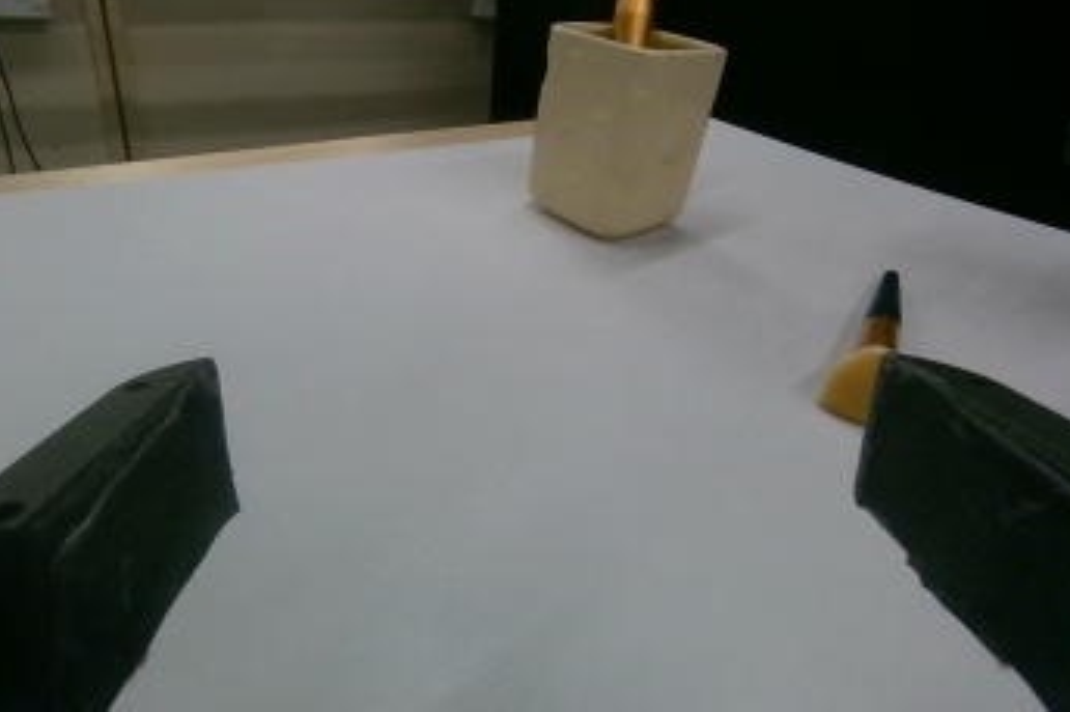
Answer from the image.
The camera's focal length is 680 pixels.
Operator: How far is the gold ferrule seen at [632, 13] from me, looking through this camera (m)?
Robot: Around 0.372 metres.
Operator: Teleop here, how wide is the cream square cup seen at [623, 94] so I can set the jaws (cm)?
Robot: Close to 9.6 centimetres.
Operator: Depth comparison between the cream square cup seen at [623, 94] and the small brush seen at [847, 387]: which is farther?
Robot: Farther: the cream square cup
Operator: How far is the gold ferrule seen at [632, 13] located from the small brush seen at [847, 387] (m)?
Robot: I'd say 0.231 metres.
